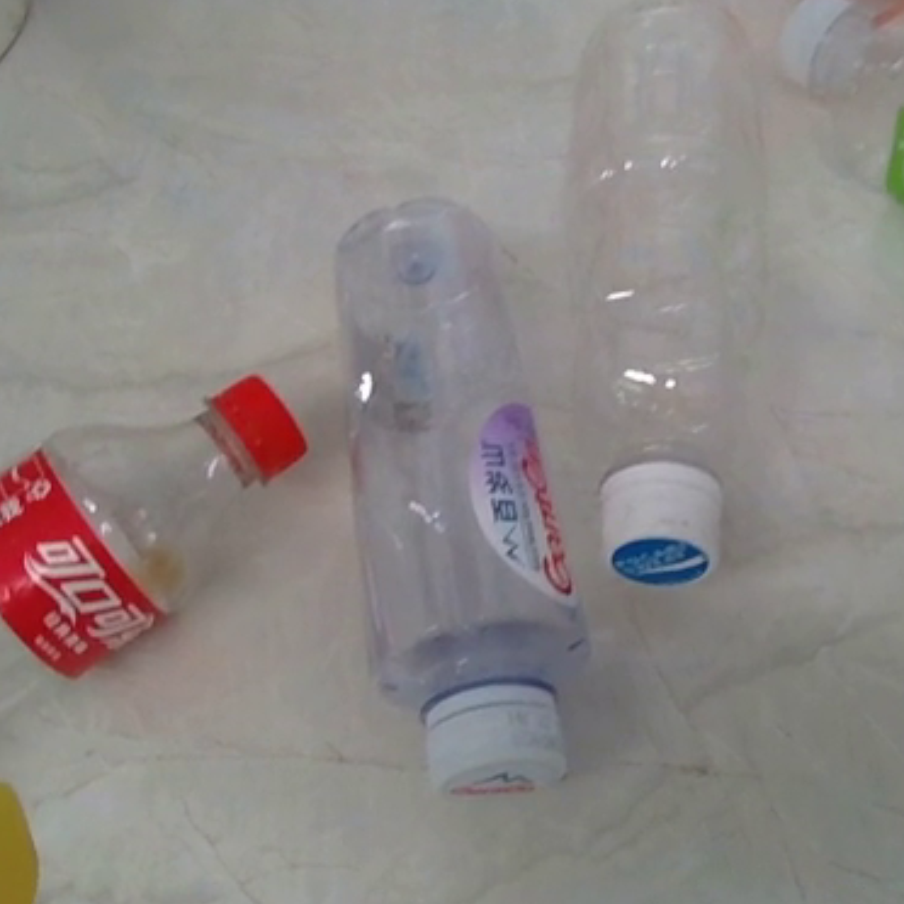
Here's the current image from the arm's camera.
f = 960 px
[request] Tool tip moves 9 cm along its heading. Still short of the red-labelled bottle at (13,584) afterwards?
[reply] Yes
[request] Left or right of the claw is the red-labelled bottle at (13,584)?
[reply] left
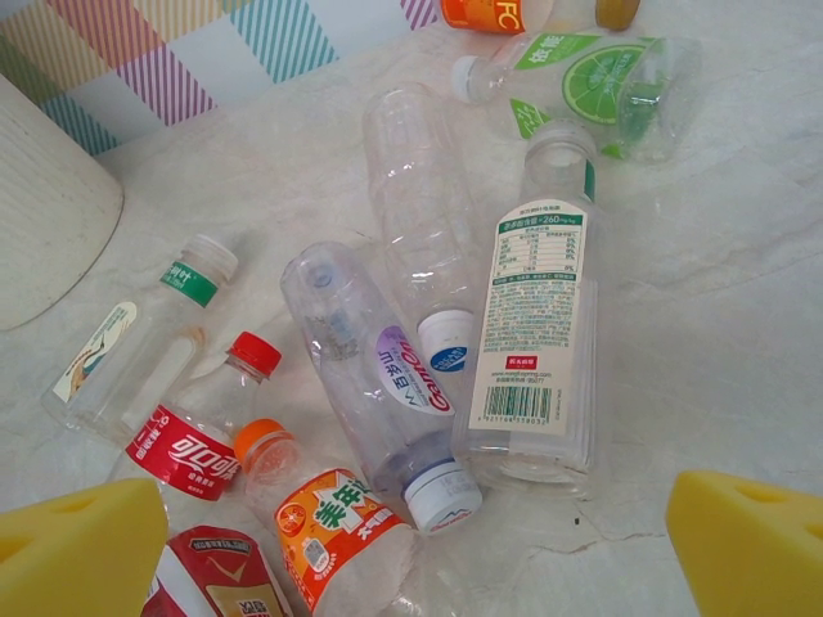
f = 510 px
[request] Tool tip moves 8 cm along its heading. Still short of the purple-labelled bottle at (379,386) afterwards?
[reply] Yes
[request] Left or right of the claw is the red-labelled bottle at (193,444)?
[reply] left
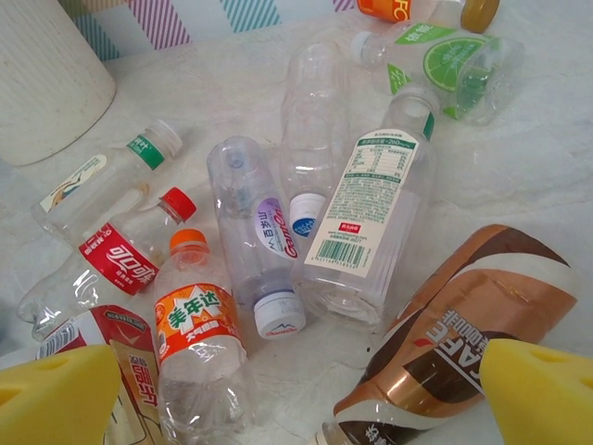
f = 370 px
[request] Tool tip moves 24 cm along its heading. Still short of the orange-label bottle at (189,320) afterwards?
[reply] No
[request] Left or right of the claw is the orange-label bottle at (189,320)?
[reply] left
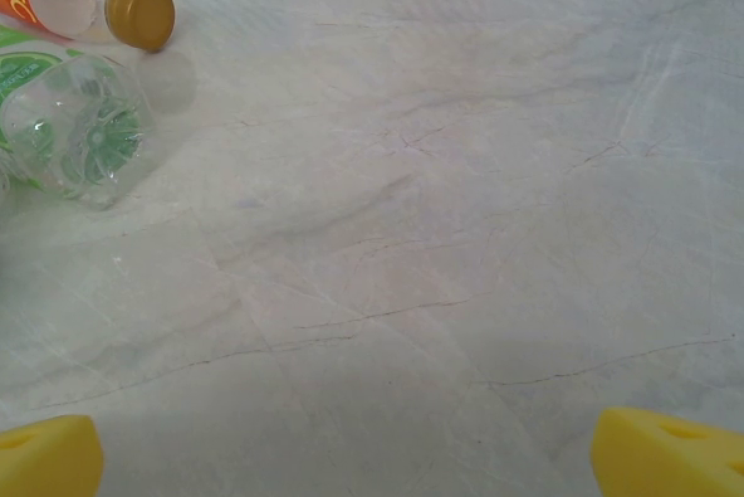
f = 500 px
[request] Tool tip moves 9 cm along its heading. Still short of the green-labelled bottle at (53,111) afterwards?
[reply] Yes
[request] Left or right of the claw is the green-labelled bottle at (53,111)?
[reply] left
